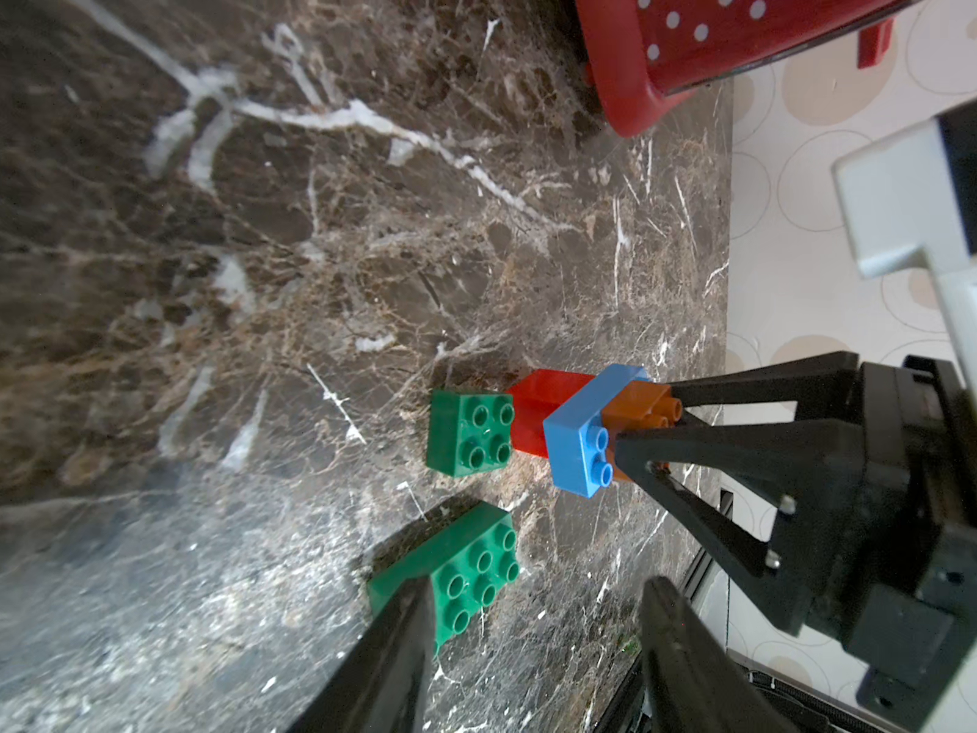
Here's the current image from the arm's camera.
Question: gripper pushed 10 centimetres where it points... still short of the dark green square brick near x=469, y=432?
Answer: No.

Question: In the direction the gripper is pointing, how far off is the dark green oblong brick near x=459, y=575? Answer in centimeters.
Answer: About 5.0 centimetres.

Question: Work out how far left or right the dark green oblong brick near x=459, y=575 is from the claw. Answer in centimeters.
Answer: Left: 3.0 centimetres.

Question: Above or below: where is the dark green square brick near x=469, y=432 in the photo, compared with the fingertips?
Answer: Above.

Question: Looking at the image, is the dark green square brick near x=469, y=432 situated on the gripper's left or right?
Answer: Left.

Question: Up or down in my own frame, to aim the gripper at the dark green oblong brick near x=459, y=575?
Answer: Down.

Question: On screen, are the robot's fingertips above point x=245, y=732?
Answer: Yes.

